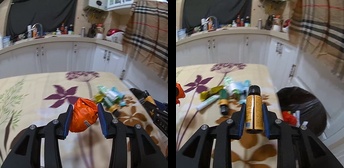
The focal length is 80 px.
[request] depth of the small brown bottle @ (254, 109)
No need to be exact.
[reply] 10 cm.
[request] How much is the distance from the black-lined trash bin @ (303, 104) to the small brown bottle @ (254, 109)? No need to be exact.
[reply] 38 cm.
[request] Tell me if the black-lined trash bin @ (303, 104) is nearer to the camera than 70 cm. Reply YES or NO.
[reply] YES.
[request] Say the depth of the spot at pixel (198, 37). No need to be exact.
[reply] 73 cm.
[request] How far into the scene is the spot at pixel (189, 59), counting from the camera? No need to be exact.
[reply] 87 cm.
